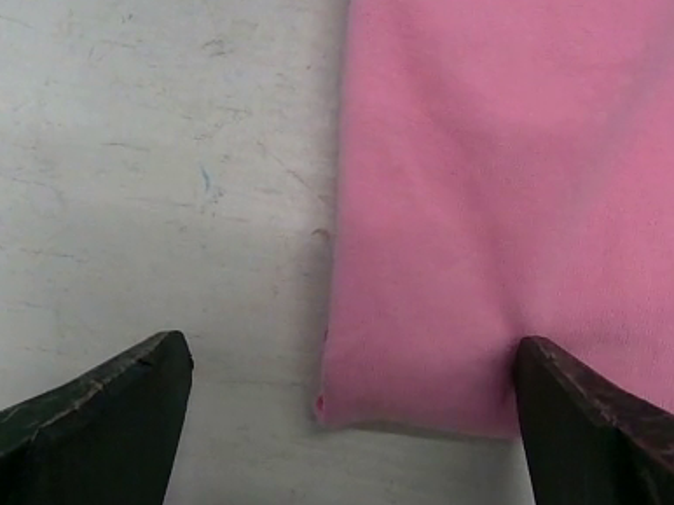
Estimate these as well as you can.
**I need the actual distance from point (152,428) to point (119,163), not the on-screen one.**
59 mm

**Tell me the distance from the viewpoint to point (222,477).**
153 mm

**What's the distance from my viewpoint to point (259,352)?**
153 mm

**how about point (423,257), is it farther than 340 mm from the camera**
nope

